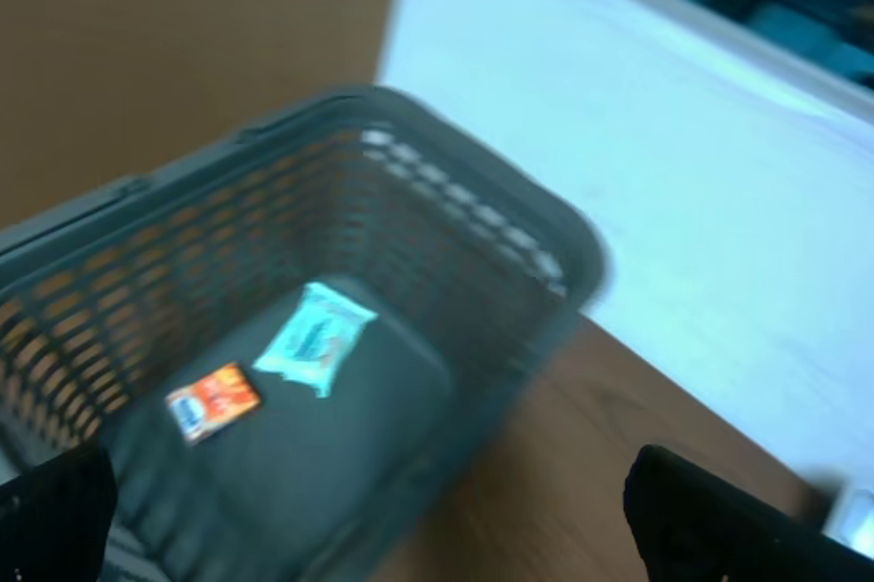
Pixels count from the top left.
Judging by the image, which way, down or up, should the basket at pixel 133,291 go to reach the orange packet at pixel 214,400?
down
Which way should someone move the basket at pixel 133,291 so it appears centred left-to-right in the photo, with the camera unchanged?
right
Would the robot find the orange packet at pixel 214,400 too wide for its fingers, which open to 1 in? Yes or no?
yes
